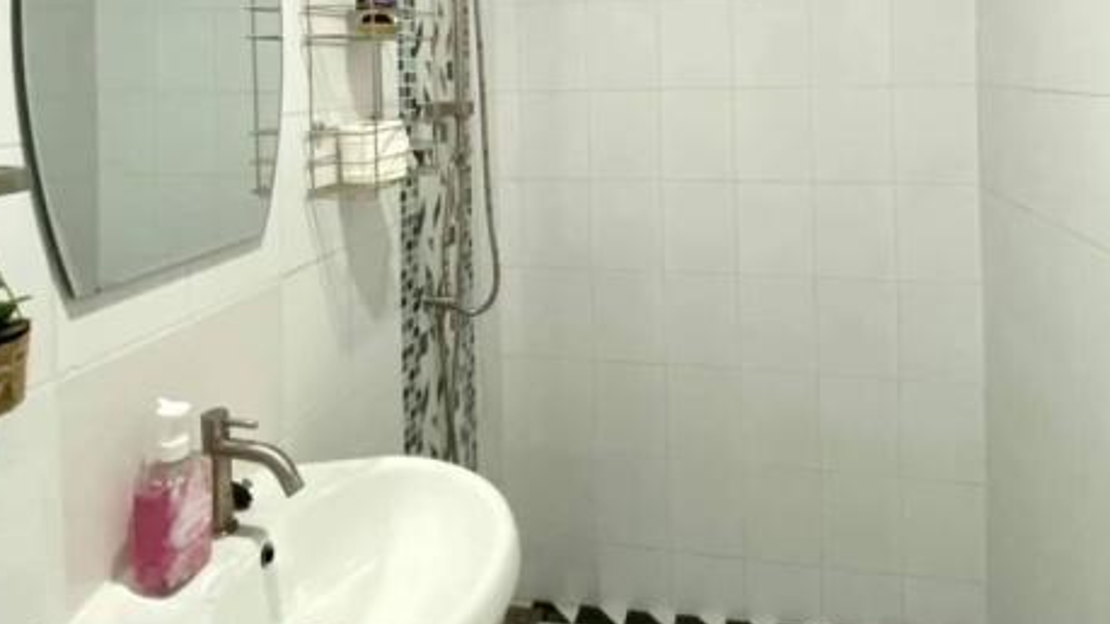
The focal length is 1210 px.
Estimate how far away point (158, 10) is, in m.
1.27
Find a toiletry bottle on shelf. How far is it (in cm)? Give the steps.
Pixel: (170, 509)
Opposite edges: (163, 596), (180, 400)
Size in pixels = √((180 − 163)² + (596 − 400)²) = 197 px
True size ≈ 19.5 cm
Depth = focal length × true size ÷ size in pixels = 1210 × 19.5 ÷ 197 = 119.8 cm
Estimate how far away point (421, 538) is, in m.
1.45
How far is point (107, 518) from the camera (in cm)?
119.0
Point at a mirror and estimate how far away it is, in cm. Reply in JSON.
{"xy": [146, 22], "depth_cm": 125.5}
